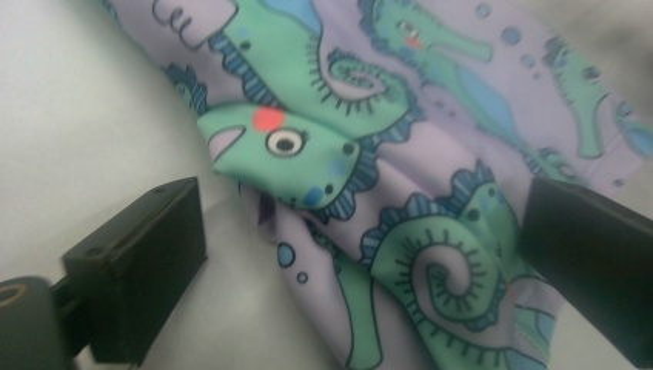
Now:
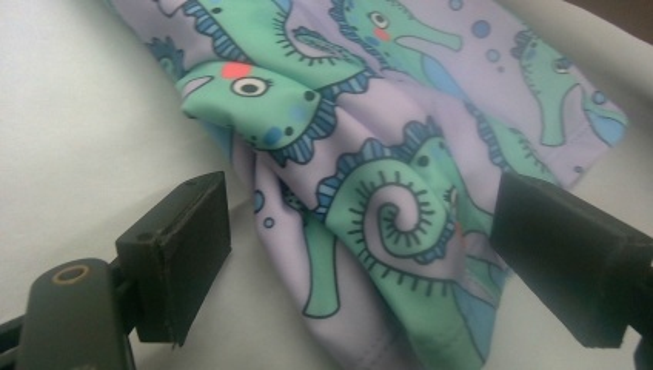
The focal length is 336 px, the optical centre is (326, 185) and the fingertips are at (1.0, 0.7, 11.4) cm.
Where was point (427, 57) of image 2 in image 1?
[462, 68]
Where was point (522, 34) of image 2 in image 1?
[552, 42]
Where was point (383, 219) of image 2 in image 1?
[432, 277]
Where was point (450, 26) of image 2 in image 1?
[480, 34]
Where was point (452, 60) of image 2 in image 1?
[486, 69]
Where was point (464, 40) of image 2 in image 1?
[496, 49]
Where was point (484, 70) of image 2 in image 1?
[519, 77]
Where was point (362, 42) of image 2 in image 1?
[397, 55]
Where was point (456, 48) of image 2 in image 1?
[489, 57]
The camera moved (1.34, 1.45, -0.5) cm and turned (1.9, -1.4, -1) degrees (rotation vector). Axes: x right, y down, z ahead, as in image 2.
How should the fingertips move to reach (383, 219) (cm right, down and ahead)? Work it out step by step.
Match in image 1: (432, 277)
Lens distortion: small
Corrected for the turn = (432, 277) rotated by (-1.9, 1.4, 1) degrees = (440, 292)
Shift in y = 292 - 219 = 73 px
Pixels from centre = 292 - 185 = 107 px
Depth = (focal length · move down - pixels from centre · move ahead) / shift = (336 · 1.45 - 107 · (-0.5)) / 73 = (487.2 - (-53.5)) / 73 = 540.7 / 73 = 7.4 cm
Right of the camera = (x - centre x) · depth / focal length = (383 - 326) · 7.4 / 336 = 1.3 cm
Down from the camera = (y - centre y) · depth / focal length = (219 - 185) · 7.4 / 336 = 0.7 cm
From the fingertips = (right, down, depth) - fingertips = (1.3, 0.7, 7.4) - (1.0, 0.7, 11.4) = (0.3, 0.0, -4.0) cm
Between the fingers? maybe
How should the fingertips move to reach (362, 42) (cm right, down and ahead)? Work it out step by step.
Match in image 1: (397, 55)
Lens distortion: small
Corrected for the turn = (397, 55) rotated by (-1.9, 1.4, 1) degrees = (407, 68)
Shift in x = 407 - 362 = 45 px
Pixels from centre = 407 - 326 = 81 px
Depth = (focal length · move right - pixels from centre · move ahead) / shift = (336 · 1.34 - 81 · (-0.5)) / 45 = (450.24 - (-40.5)) / 45 = 490.74 / 45 = 10.9 cm
Right of the camera = (x - centre x) · depth / focal length = (362 - 326) · 10.9 / 336 = 1.2 cm
Down from the camera = (y - centre y) · depth / focal length = (42 - 185) · 10.9 / 336 = -4.6 cm
From the fingertips = (right, down, depth) - fingertips = (1.2, -4.6, 10.9) - (1.0, 0.7, 11.4) = (0.2, -5.3, -0.5) cm
Between the fingers? no
